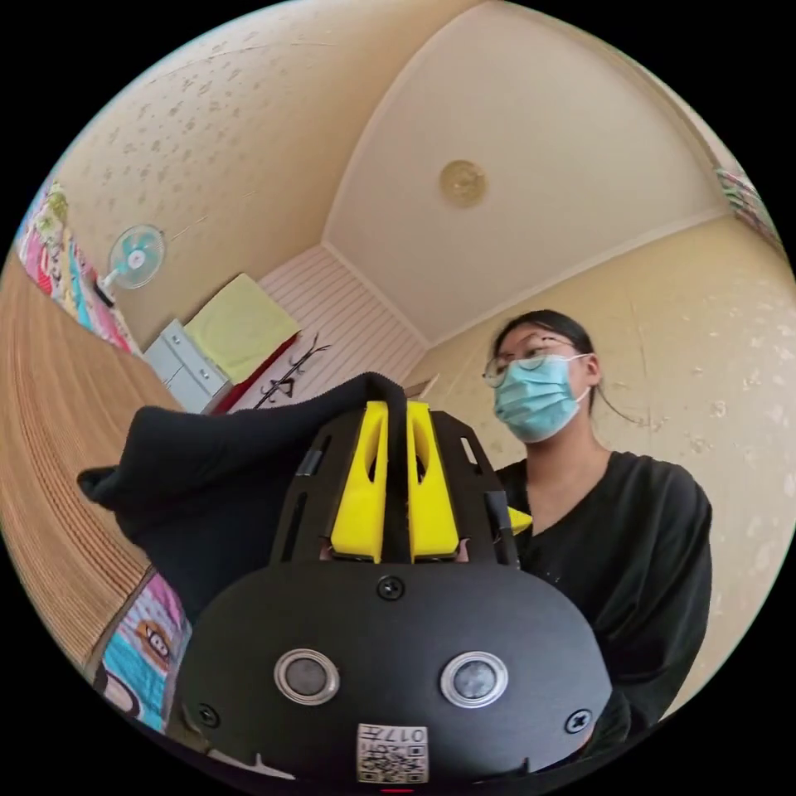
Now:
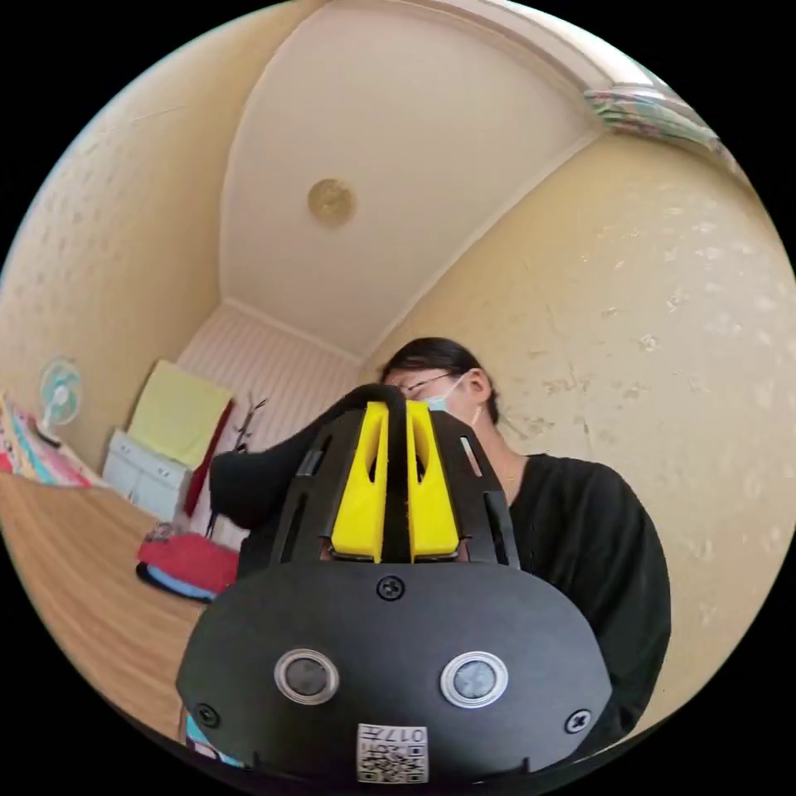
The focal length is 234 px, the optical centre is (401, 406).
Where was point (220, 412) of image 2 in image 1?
[282, 341]
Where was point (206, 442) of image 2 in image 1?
[256, 363]
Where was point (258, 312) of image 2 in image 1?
[348, 262]
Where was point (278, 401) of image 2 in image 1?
[339, 351]
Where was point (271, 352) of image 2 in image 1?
[349, 304]
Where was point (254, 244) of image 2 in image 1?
[370, 196]
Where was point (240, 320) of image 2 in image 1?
[328, 263]
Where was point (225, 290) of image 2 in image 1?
[322, 231]
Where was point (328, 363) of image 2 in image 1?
[399, 334]
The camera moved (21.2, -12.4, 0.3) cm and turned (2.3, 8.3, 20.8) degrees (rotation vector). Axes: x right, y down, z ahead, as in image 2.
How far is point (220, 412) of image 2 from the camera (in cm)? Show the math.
Same point in image 1: (282, 341)
Lens distortion: too large to triangulate
Depth by eye ≈ 208.1 cm
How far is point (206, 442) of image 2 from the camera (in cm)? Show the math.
Same point in image 1: (256, 363)
Lens distortion: too large to triangulate
Depth by eye ≈ 191.0 cm
